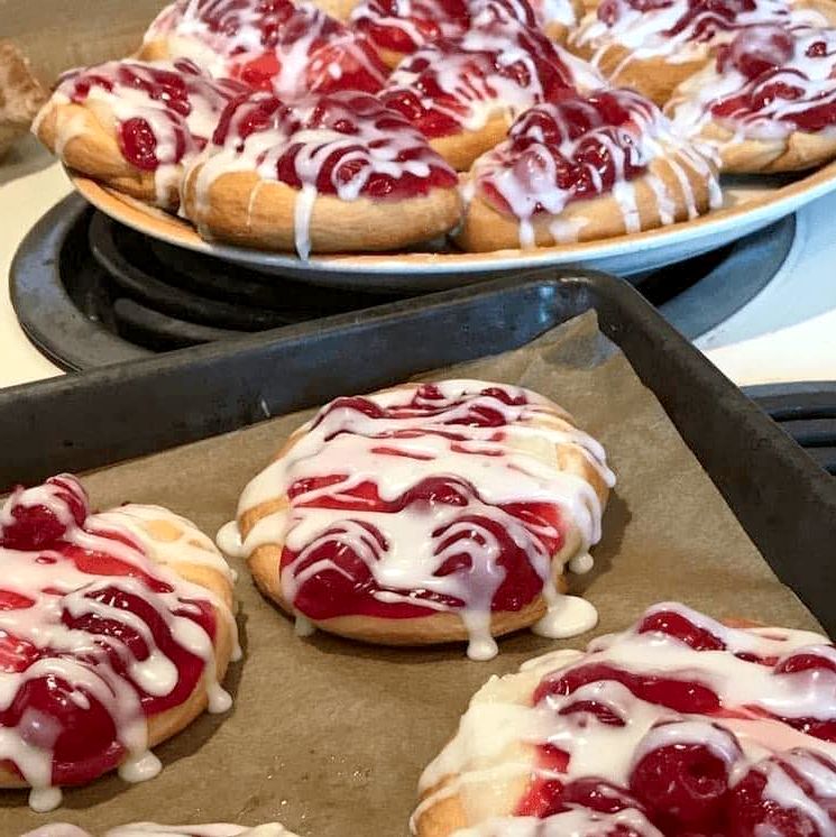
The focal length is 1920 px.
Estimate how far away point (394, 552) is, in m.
0.445
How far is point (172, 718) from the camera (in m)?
0.422
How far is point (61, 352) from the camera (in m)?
0.548
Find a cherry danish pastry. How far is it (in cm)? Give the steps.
Location: (429, 515)
Edges: (223, 532), (604, 502)
Size in the image = √((604 − 223)² + (532 − 502)²) = 382 px
Real size ≈ 9.0 cm
Distance = focal length × real size / size in the image = 1920 × 9.0 / 382 = 45.2 cm
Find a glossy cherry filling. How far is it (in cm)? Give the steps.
Location: (422, 499)
Edges: (281, 560), (561, 540)
Size in the image = √((561 − 281)² + (560 − 540)²) = 281 px
Real size ≈ 6.4 cm
Distance = focal length × real size / size in the image = 1920 × 6.4 / 281 = 43.7 cm
